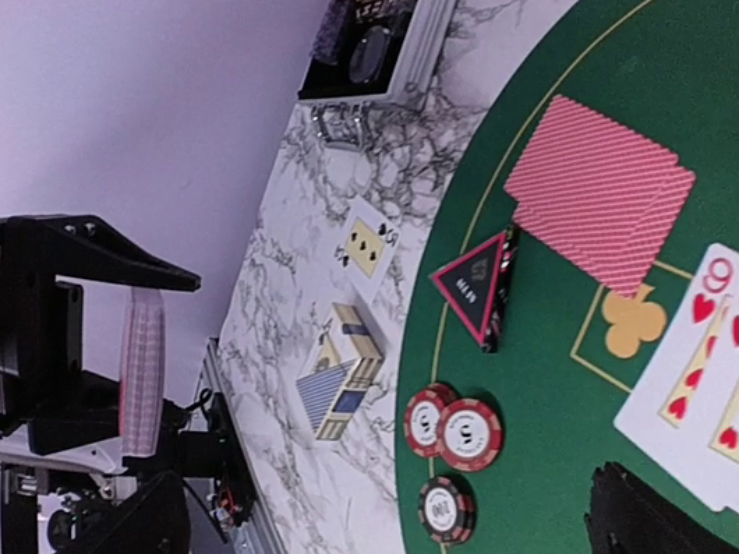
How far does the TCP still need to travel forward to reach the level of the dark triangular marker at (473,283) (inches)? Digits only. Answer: 6.6
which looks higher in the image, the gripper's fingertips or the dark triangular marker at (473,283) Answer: the dark triangular marker at (473,283)
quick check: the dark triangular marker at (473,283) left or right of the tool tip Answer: right
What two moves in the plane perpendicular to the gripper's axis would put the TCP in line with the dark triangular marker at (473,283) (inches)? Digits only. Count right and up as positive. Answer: [1.9, -1.5]
